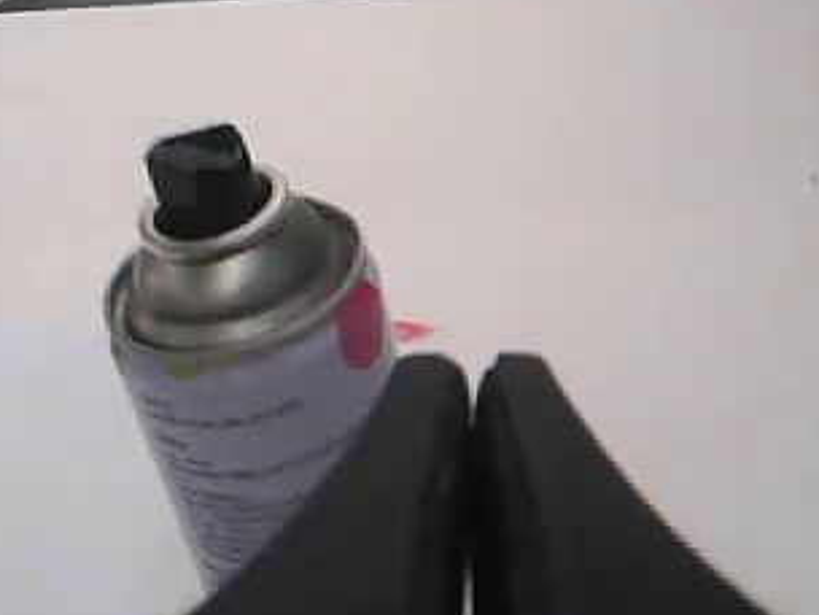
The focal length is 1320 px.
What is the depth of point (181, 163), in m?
0.27
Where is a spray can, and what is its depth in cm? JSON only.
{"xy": [246, 368], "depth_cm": 26.9}
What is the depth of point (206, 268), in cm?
27.2
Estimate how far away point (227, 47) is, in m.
0.70
